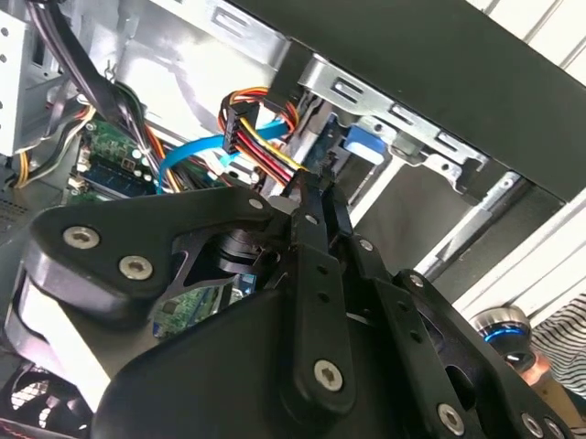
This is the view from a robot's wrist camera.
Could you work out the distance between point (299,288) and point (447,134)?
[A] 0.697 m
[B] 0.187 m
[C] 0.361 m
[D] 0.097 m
D

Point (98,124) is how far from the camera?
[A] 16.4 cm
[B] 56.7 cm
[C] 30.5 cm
C

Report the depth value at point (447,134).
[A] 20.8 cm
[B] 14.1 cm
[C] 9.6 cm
B

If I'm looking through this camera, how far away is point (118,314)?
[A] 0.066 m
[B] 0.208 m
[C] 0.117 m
A

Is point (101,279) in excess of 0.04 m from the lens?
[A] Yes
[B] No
A

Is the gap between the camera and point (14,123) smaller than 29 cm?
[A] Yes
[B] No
A

